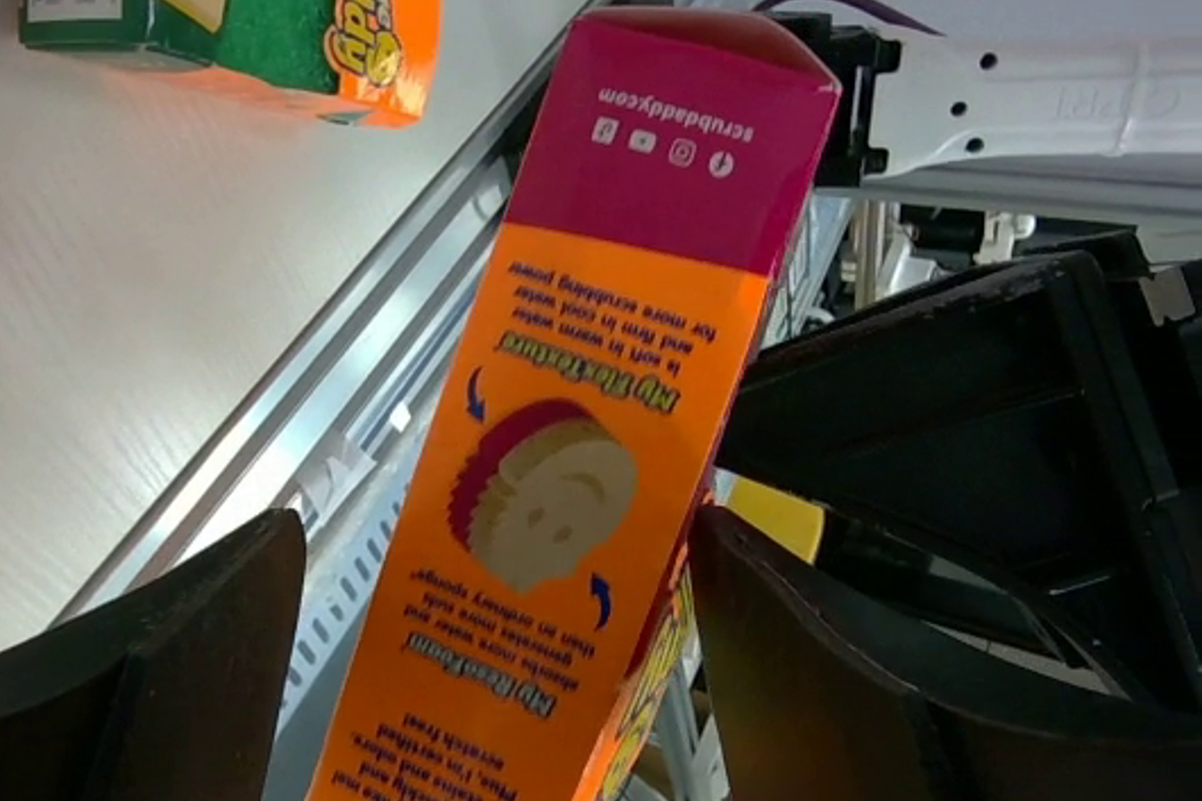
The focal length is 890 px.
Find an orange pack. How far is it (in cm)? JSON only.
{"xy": [518, 647], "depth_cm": 13.2}
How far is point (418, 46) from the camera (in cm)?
28.6
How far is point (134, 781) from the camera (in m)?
0.083
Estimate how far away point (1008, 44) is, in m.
0.388
